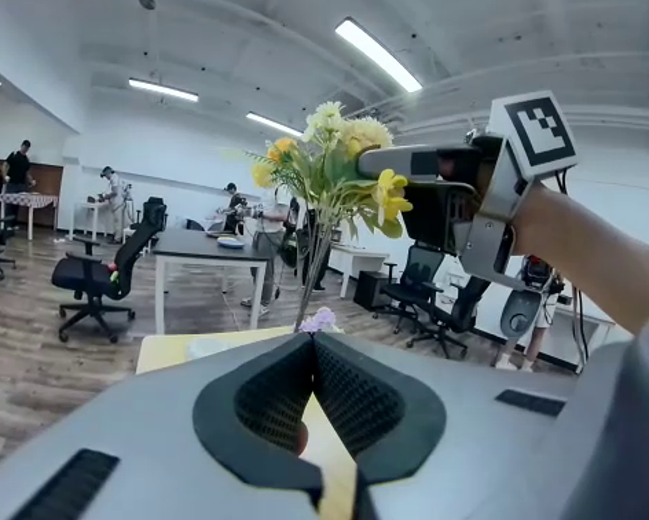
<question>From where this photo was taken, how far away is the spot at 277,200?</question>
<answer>~2.06 m</answer>
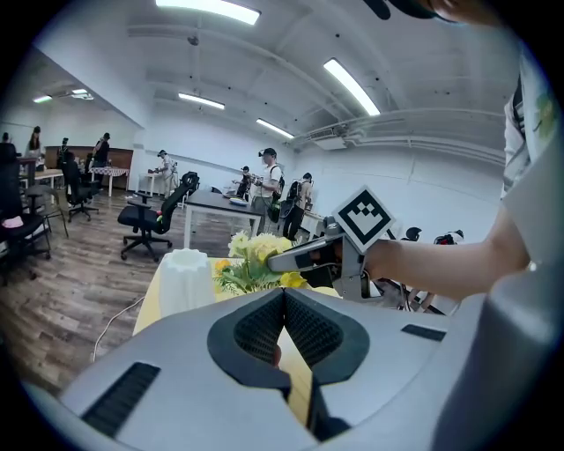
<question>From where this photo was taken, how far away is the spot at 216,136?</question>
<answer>~4.29 m</answer>
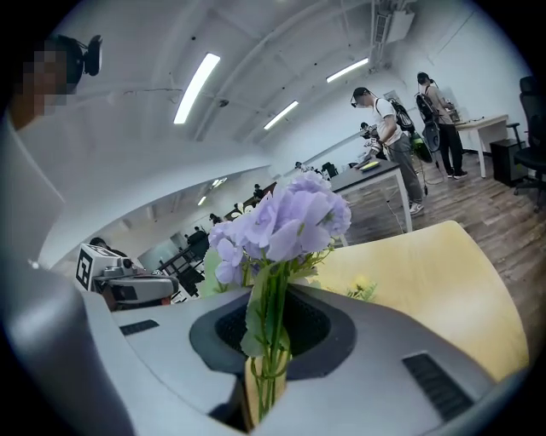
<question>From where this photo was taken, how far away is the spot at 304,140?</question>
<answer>~4.73 m</answer>
